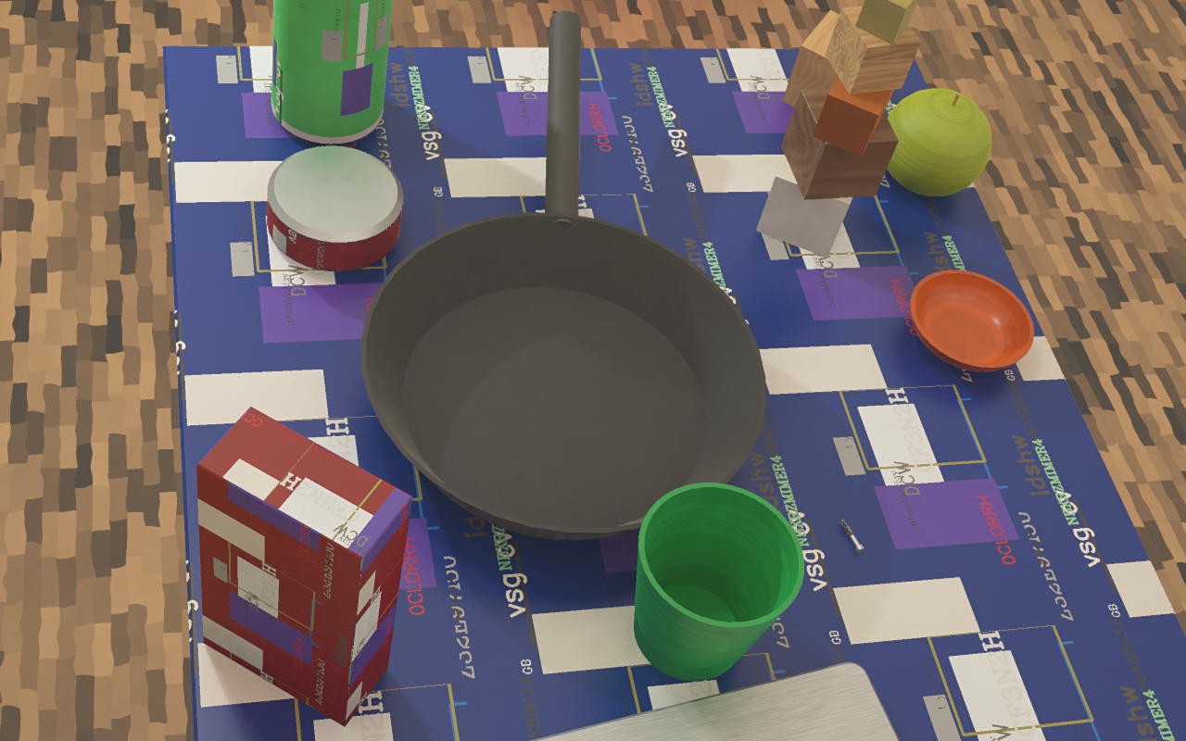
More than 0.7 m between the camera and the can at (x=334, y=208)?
Yep

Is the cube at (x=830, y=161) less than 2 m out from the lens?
Yep

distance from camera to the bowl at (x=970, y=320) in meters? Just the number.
1.062

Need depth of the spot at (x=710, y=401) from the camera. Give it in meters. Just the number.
0.973

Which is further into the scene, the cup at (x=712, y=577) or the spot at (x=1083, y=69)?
spot at (x=1083, y=69)

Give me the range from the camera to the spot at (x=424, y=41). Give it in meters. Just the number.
2.377

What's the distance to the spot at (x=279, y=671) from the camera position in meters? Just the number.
0.801

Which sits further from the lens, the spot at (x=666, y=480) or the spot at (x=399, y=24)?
spot at (x=399, y=24)

